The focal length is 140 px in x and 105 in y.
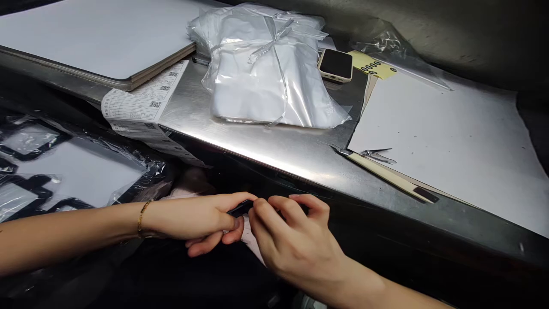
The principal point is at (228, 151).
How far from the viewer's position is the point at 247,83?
0.772 feet

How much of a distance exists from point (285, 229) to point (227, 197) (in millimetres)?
61

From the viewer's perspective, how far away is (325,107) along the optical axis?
22.7 cm

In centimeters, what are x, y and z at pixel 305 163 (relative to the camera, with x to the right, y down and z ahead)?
(10.9, 2.3, 19.3)

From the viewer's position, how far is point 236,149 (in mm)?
192

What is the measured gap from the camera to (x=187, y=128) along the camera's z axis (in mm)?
200

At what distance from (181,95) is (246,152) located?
17.0 centimetres

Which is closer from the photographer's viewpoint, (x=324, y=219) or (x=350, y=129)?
(x=324, y=219)

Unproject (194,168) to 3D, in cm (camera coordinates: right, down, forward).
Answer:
(-13.8, 8.9, 52.8)

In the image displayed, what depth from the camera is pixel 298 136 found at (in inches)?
8.46

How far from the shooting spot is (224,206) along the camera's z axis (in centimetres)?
13.2

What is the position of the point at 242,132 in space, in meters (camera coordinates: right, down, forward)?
(0.021, -0.039, 0.209)

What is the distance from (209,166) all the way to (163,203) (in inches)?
18.37

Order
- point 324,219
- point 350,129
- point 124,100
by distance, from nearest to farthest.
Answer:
point 324,219 < point 124,100 < point 350,129

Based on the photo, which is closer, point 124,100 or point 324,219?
point 324,219

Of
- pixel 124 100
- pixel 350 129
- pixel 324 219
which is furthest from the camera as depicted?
pixel 350 129

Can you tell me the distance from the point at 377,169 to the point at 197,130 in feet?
0.895

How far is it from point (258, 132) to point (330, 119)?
122mm

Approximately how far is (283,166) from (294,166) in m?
0.016

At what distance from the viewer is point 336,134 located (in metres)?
0.226

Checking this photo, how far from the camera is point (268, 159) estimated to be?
0.190 metres

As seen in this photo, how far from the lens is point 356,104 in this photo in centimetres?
26.5
